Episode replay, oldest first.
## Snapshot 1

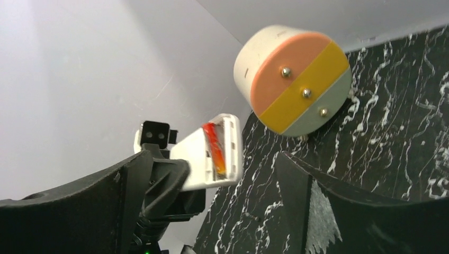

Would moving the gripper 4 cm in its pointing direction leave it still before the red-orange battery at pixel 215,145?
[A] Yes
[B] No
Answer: [B] No
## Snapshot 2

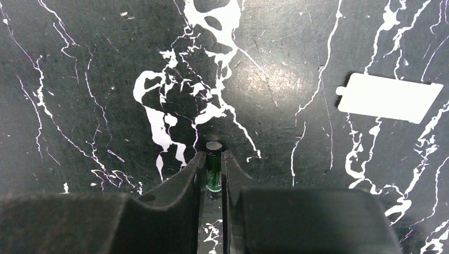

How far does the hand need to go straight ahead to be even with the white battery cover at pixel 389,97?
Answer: 2.2 cm
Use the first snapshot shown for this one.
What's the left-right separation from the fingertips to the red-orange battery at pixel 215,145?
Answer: 0.1 cm to the right
